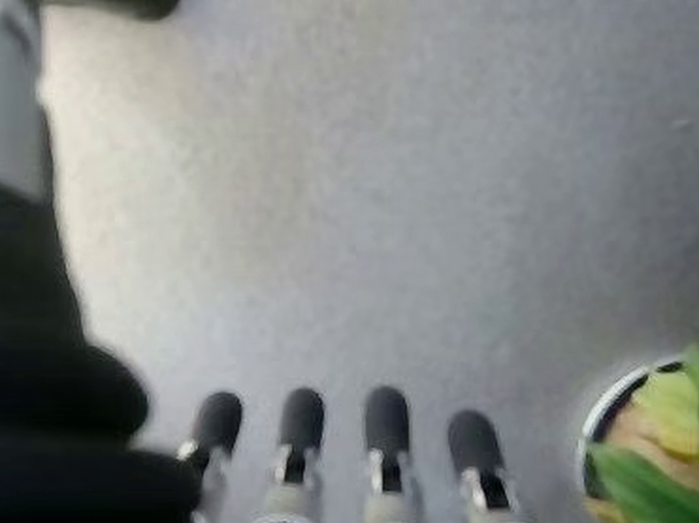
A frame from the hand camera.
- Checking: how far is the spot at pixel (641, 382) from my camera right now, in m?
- 0.580 m
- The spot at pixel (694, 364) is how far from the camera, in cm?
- 41.4 cm
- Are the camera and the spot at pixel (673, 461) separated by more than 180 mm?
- yes
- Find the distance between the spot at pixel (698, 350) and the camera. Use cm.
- 41.7 cm
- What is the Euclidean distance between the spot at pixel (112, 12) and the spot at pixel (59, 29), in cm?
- 3.5 cm
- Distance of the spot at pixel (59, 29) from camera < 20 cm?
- no
